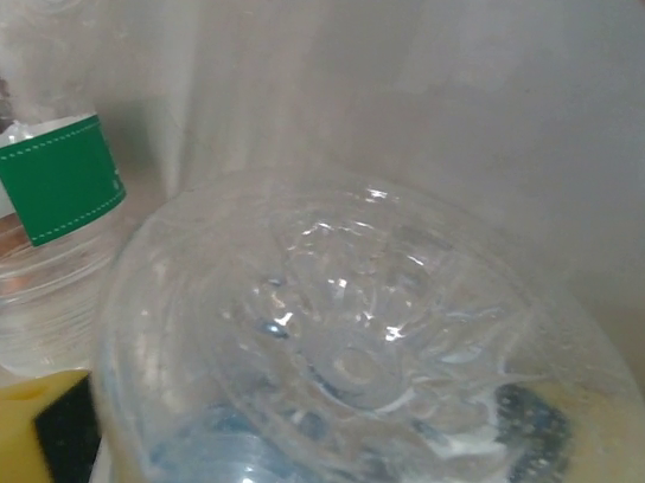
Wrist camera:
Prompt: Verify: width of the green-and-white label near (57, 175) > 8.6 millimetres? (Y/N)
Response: Y.

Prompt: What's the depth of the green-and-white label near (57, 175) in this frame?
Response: About 87 millimetres.

